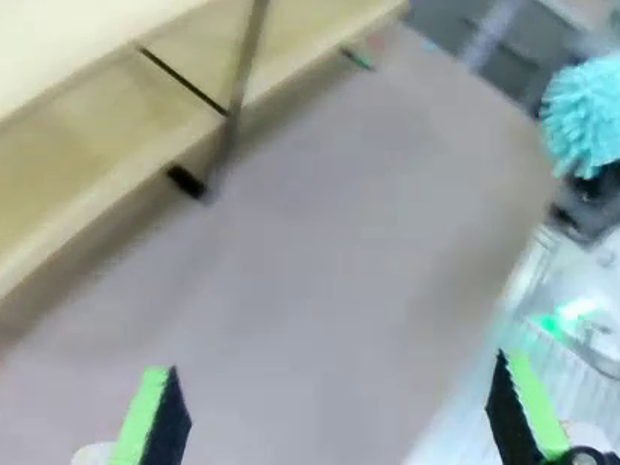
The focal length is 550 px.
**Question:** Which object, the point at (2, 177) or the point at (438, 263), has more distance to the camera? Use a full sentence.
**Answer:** Of the pair the point at (2, 177) and the point at (438, 263), the one farther out is the point at (438, 263).

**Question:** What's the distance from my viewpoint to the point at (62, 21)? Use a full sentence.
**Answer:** The camera sees the point at (62, 21) at a depth of 33.5 centimeters.

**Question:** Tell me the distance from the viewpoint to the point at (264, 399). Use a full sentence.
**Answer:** The distance from the camera to the point at (264, 399) is 58.3 centimeters.

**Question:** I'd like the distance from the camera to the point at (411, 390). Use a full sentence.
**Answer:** The point at (411, 390) sits 63.7 centimeters from the camera.

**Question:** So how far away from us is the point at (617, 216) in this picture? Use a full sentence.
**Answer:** The distance from the camera to the point at (617, 216) comes out to 198.1 centimeters.

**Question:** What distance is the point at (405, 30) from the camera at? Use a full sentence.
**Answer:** Looking through the camera, the point at (405, 30) is about 101.5 centimeters away.

